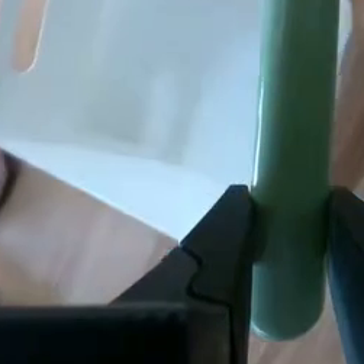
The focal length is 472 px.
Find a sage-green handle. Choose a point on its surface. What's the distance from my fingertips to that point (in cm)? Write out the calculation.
Where the fingertips would meet: at (283, 213), depth ≈ 11.0 cm
Sage-green handle: at (297, 86), depth ≈ 9.5 cm
Ahead = object depth - fingertip depth = 9.5 - 11.0 = -1.5 cm
Right of the fingertips ≈ 0.2 cm
Down from the fingertips ≈ -2.8 cm
Total distance = sqrt(ahead^2 + right^2 + down^2) = sqrt((-1.5)^2 + 0.2^2 + (-2.8)^2) = 3.2 cm
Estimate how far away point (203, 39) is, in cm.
30.5
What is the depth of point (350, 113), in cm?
27.3
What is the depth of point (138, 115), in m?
0.33
